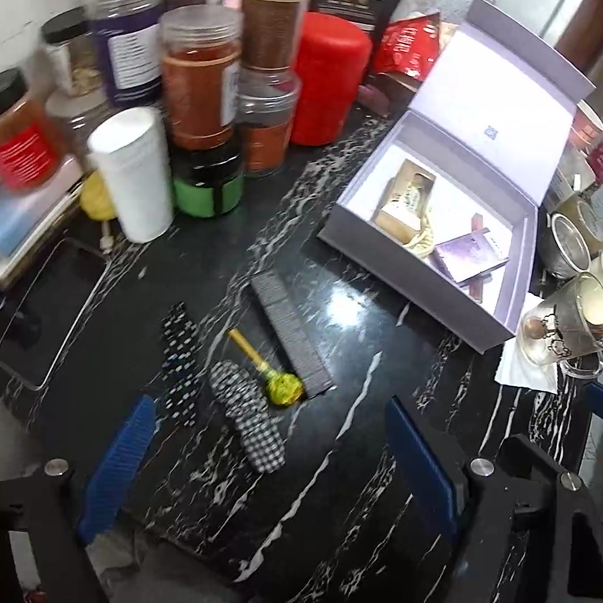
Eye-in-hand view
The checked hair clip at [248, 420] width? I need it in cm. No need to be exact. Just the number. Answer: 3
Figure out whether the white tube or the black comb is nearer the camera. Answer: white tube
